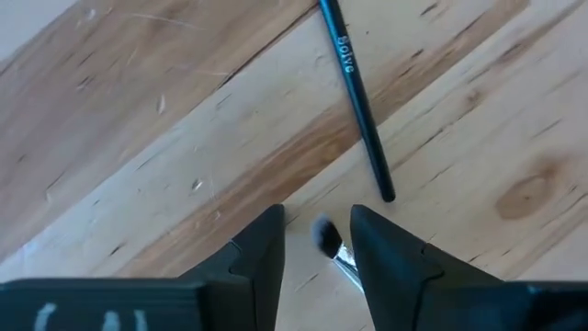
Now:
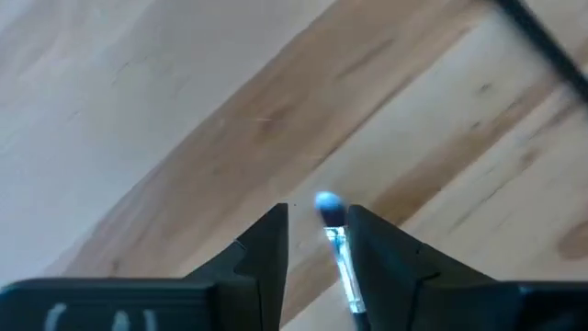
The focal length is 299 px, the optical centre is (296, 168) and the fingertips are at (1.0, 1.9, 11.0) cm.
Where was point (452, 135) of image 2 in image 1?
[391, 61]
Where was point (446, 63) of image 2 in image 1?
out of view
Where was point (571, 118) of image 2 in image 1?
[524, 55]
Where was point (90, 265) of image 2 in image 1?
out of view
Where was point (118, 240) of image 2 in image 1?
out of view
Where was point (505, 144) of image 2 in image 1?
[449, 80]
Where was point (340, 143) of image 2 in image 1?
[250, 57]
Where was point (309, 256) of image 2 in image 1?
[210, 200]
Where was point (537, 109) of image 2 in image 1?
[488, 42]
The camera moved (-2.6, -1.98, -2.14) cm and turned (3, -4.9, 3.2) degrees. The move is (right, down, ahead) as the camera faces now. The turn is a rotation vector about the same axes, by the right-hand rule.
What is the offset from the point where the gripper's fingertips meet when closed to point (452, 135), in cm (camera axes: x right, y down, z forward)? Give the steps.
Same point in image 1: (391, 61)
Lens distortion: small
Without the rotation = (391, 61) rotated by (-3, 4.9, -3.2) degrees = (412, 70)
Shift in y = 70 - 135 = -65 px
Pixels from centre = 70 - 168 = -98 px
Depth = (focal length * move down - pixels from centre * move ahead) / shift = (299 * (-1.98) - (-98) * (-2.14)) / (-65) = (-592.02 - 209.72) / (-65) = -801.74 / (-65) = 12.3 cm
Right of the camera = (x - centre x) * depth / focal length = (452 - 296) * 12.3 / 299 = 6.4 cm
Down from the camera = (y - centre y) * depth / focal length = (135 - 168) * 12.3 / 299 = -1.4 cm
Offset = (right, down, depth) - fingertips = (6.4, -1.4, 12.3) - (1.0, 1.9, 11.0) = (5.4, -3.3, 1.3) cm
Between the fingers? no
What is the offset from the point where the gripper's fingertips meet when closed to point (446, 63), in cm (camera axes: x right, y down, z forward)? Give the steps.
Same point in image 1: out of view, so can't triangulate
Depth by eye: about 11.9 cm
Right of the camera = (x - centre x) * depth / focal length = (446 - 296) * 11.9 / 299 = 6.0 cm
Down from the camera = (y - centre y) * depth / focal length = (63 - 168) * 11.9 / 299 = -4.2 cm
Offset = (right, down, depth) - fingertips = (6.0, -4.2, 11.9) - (1.0, 1.9, 11.0) = (5.0, -6.1, 0.9) cm
Between the fingers? no
